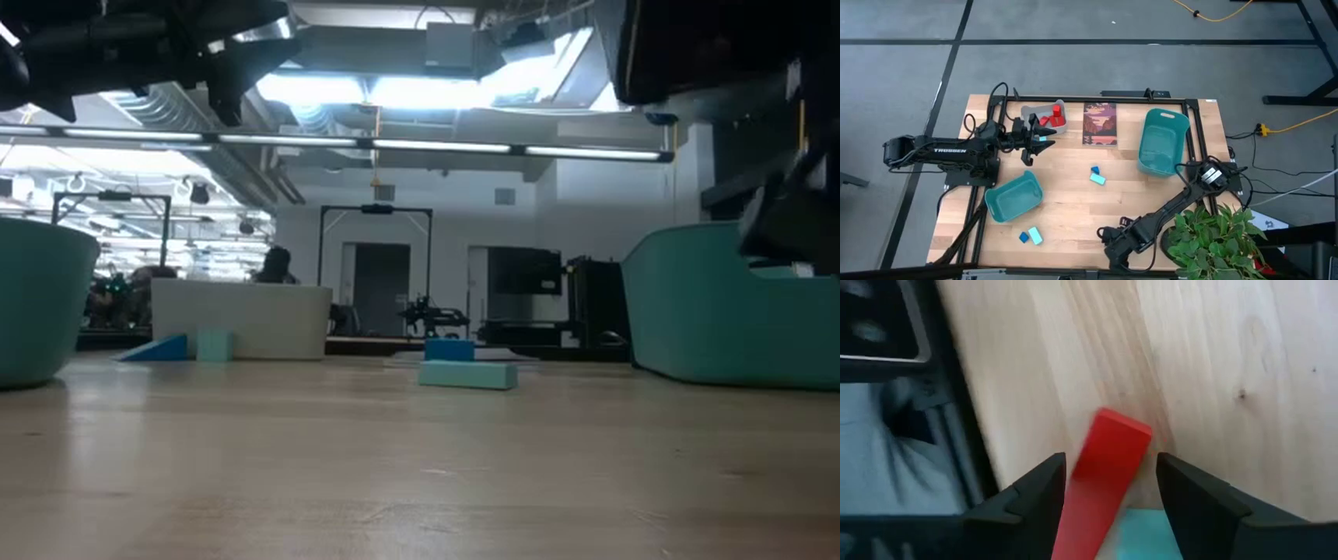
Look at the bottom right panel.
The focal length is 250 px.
Estimate how far from the lens the red block at (1104, 480) is.
Answer:
The red block at (1104, 480) sits 4 inches from the camera.
How far does the camera sit from point (962, 385)?
Answer:
From the lens, point (962, 385) is about 5 inches away.
Need the closer of point (1124, 314) and point (1024, 446) to the camera.
Answer:
Between point (1024, 446) and point (1124, 314), the nearer to the camera turns out to be point (1124, 314).
What's the z-distance of point (1010, 359) from the camera?
Answer:
Seen from the camera, point (1010, 359) lies at a depth of 5 inches.
